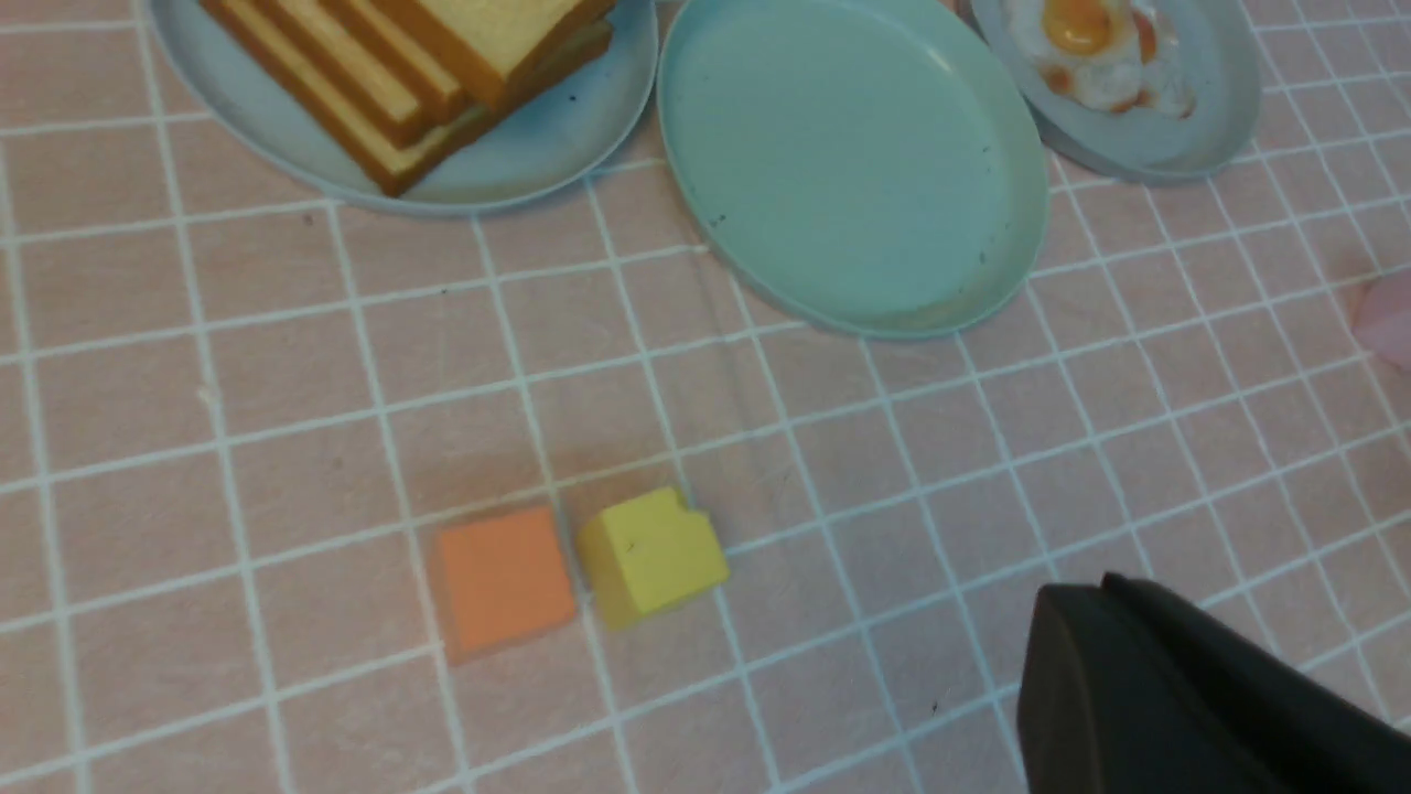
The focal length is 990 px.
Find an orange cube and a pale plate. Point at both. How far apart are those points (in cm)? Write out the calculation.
Orange cube: pixel (502, 591), depth ≈ 29.9 cm
Pale plate: pixel (566, 130), depth ≈ 40.6 cm
Gap in the image plane ≈ 16.8 cm
Depth gap = 40.6 − 29.9 = 10.7 cm
Total distance = √(gap in the image plane² + depth gap²) = √(16.8² + 10.7²) = 19.9 cm
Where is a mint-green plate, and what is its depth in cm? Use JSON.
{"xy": [854, 152], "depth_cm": 45.4}
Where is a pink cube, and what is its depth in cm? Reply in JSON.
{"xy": [1383, 315], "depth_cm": 51.4}
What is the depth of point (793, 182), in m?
0.44
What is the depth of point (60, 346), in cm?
31.6
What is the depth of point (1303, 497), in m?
0.47
